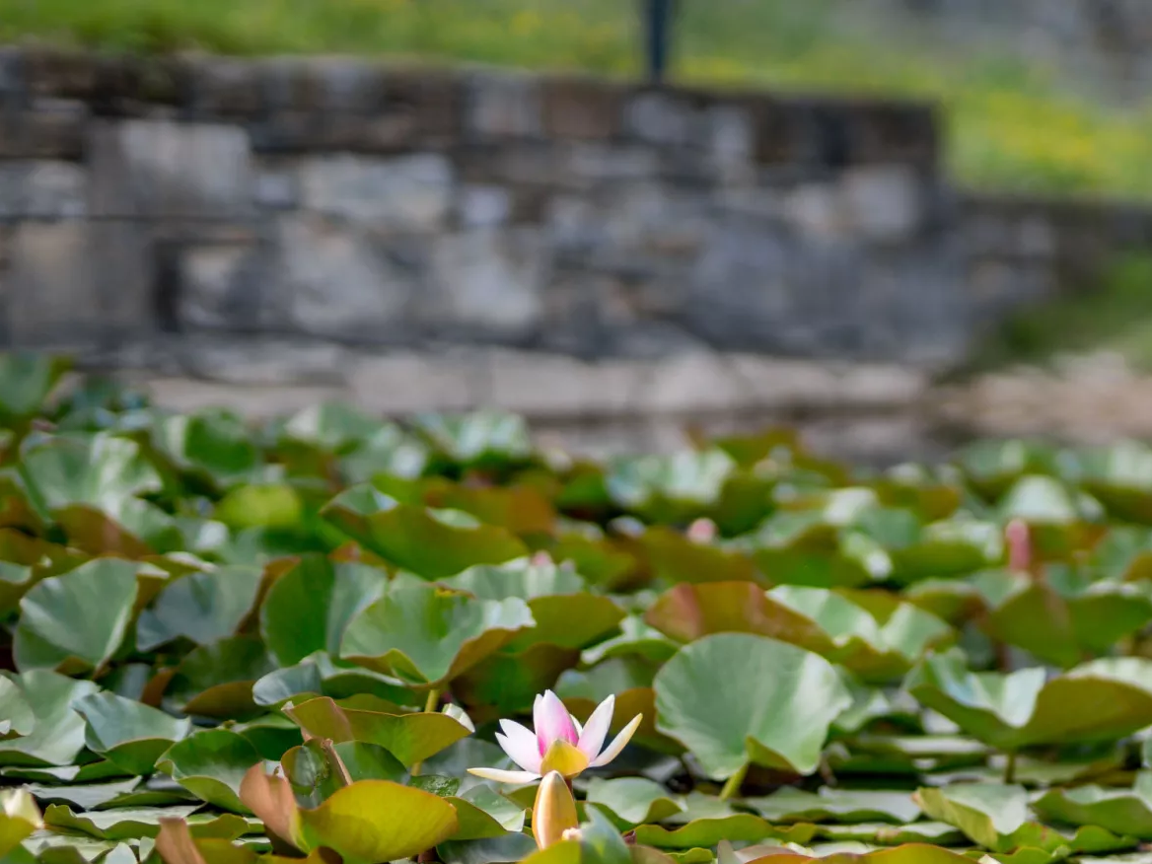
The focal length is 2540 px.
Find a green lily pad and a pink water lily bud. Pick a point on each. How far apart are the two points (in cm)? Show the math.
Green lily pad: pixel (1050, 700), depth ≈ 178.6 cm
Pink water lily bud: pixel (557, 742), depth ≈ 142.0 cm
Difference across the image ≈ 31.3 cm
Depth difference = 178.6 - 142.0 = 36.6 cm
Distance = √(difference across the image² + depth difference²) = √(31.3² + 36.6²) = 48.2 cm
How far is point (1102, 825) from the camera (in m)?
1.708
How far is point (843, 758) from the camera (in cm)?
186.7
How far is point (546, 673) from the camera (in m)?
1.796
